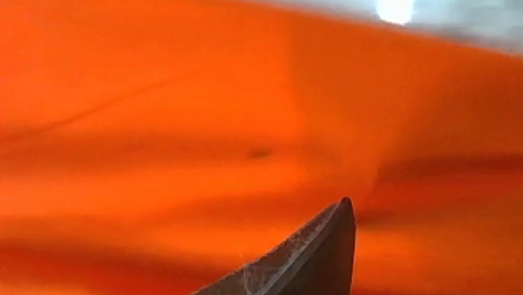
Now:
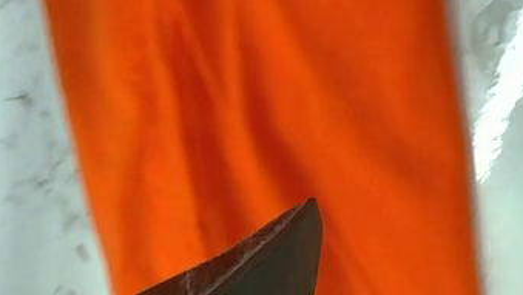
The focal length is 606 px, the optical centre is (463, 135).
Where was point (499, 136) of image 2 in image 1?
out of view
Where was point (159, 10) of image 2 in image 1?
out of view
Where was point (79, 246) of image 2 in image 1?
out of view
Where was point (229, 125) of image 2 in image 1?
out of view
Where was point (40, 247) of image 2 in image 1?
out of view
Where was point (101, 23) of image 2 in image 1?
out of view
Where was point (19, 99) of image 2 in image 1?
out of view
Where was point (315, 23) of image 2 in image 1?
out of view
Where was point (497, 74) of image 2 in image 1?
out of view
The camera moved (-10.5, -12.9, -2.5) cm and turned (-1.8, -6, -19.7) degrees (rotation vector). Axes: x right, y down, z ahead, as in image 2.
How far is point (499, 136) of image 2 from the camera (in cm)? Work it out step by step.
In image 1: out of view, so can't triangulate
Depth by eye ≈ 19.9 cm
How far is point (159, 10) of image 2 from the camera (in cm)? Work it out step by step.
In image 1: out of view, so can't triangulate
Depth by eye ≈ 24.5 cm
